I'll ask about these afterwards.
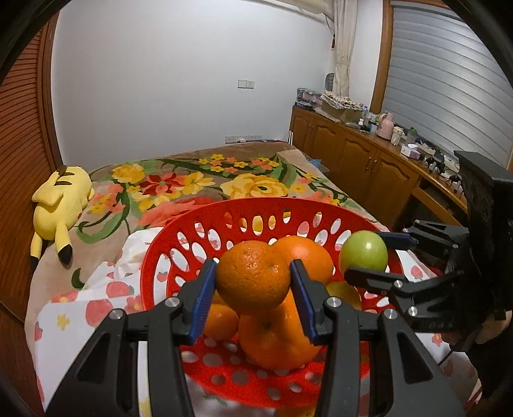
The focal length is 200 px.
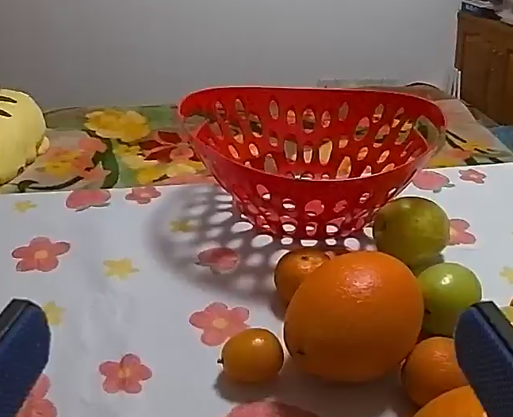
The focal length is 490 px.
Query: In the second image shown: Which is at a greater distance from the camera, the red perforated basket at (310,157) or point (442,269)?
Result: The red perforated basket at (310,157).
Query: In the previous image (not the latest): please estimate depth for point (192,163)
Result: 41.9 in.
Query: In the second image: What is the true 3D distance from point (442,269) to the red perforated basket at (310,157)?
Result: 10.1 in.
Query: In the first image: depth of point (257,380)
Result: 4.6 in.
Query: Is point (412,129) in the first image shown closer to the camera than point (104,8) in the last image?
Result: Yep.
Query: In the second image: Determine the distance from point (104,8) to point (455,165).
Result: 64.9 in.
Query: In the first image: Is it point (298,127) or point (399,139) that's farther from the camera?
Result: Point (298,127).
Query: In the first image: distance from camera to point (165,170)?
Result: 39.0 in.
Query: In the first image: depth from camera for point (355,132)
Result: 52.6 in.
